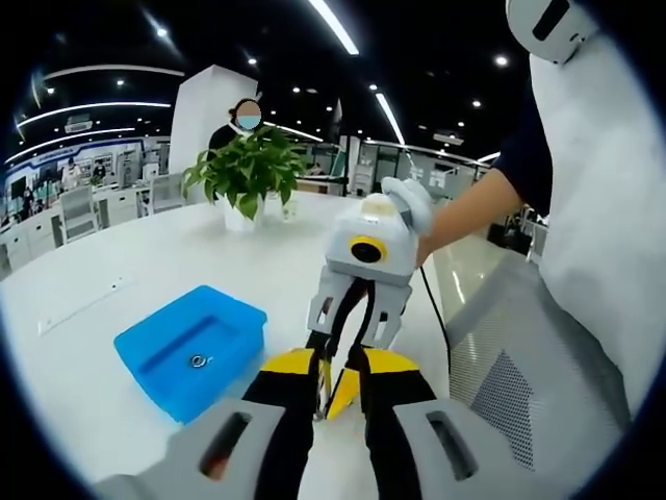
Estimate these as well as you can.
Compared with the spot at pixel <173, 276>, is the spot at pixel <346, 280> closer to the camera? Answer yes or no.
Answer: Yes.
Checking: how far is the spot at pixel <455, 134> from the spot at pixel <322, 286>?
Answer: About 6.163 metres.
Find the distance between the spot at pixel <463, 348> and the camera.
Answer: About 0.274 metres.
